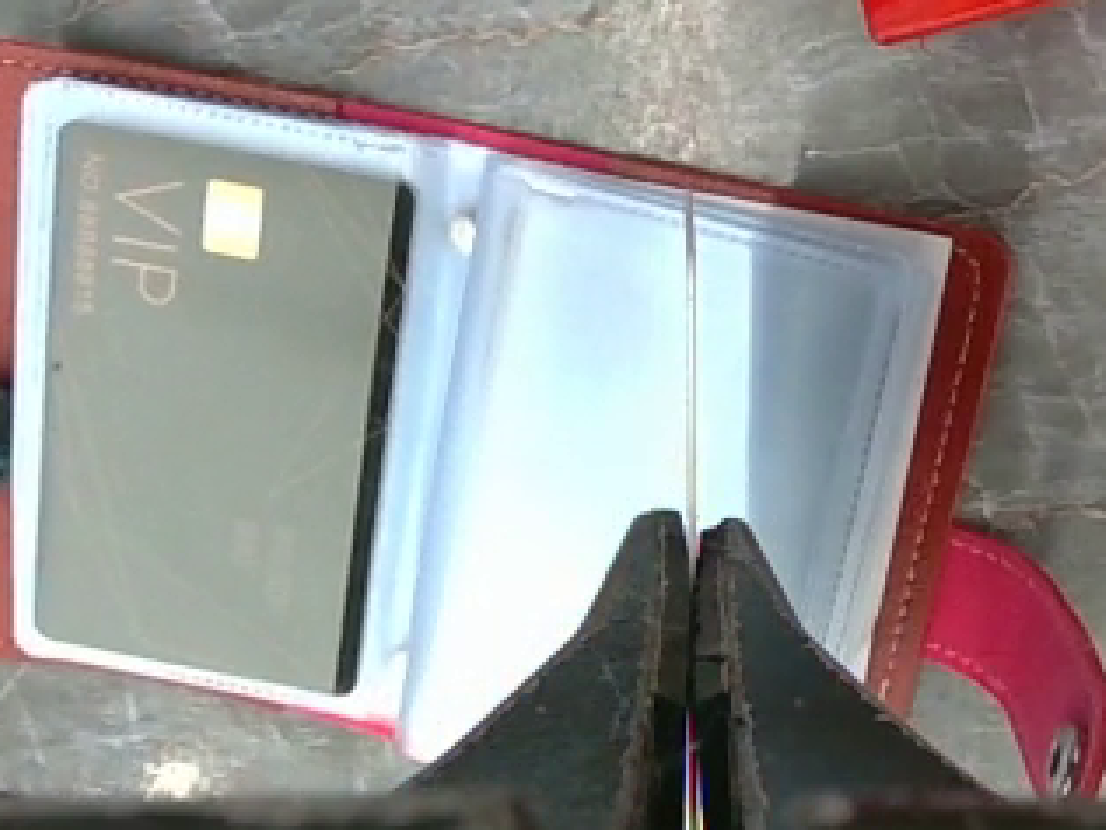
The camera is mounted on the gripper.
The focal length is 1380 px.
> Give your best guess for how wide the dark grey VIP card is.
5.4 cm
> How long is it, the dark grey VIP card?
8.5 cm
